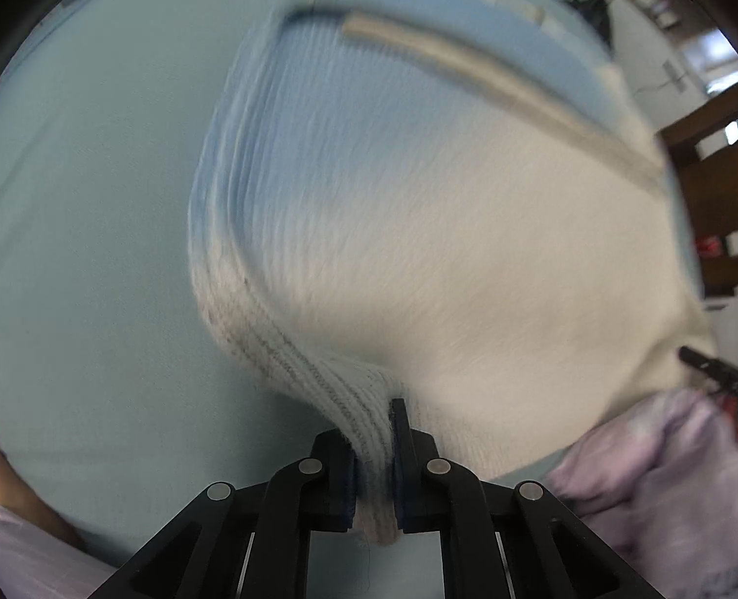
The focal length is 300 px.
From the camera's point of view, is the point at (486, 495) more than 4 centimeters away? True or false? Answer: True
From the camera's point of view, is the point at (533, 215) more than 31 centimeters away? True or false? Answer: False
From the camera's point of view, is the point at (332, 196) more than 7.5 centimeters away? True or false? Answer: True
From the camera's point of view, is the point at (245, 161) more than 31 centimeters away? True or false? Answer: False
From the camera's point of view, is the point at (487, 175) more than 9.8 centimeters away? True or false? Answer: True
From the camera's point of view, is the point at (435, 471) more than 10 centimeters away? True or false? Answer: False
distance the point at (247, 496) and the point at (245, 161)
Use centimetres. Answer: 14.4
